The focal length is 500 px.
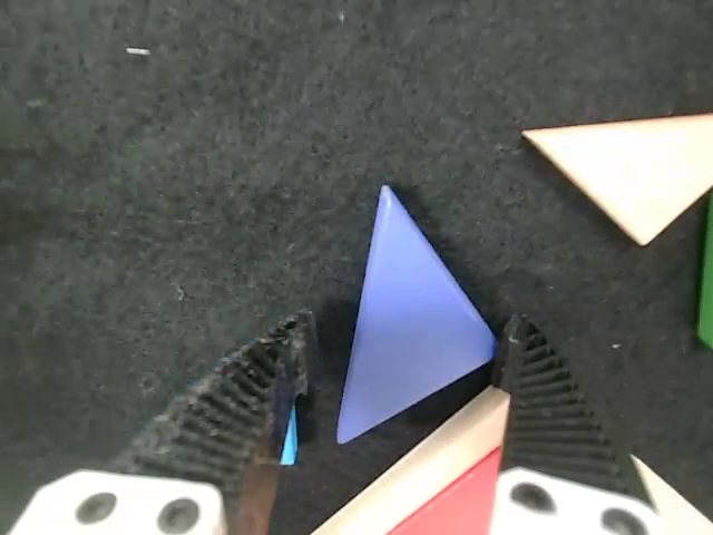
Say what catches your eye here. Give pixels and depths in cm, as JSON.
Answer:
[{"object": "cream triangle", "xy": [635, 168], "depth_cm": 10.9}, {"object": "wooden tray", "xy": [446, 464], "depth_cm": 13.6}, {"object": "purple triangle", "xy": [406, 302], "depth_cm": 11.6}]

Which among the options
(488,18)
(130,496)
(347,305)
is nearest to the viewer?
(130,496)

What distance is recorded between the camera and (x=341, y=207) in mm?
119

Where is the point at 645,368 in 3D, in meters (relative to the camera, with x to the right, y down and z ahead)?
(0.077, 0.028, 0.132)

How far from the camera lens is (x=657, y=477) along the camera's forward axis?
0.141 metres

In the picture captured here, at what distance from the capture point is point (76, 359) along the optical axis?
0.135 metres

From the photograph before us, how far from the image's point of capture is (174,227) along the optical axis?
0.121 meters

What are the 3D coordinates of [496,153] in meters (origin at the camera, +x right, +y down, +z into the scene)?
(0.033, -0.024, 0.114)

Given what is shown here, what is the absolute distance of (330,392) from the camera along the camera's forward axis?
137 millimetres

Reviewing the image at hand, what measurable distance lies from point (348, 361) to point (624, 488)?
0.229 feet

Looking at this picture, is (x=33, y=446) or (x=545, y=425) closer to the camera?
(x=545, y=425)

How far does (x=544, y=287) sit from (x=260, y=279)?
70 mm

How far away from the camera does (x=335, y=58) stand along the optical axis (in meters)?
0.108

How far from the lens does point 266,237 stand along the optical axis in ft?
0.400

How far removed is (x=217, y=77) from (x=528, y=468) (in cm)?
9.7

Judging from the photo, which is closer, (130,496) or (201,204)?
(130,496)

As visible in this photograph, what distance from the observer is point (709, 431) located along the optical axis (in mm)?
139

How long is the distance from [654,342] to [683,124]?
55 millimetres
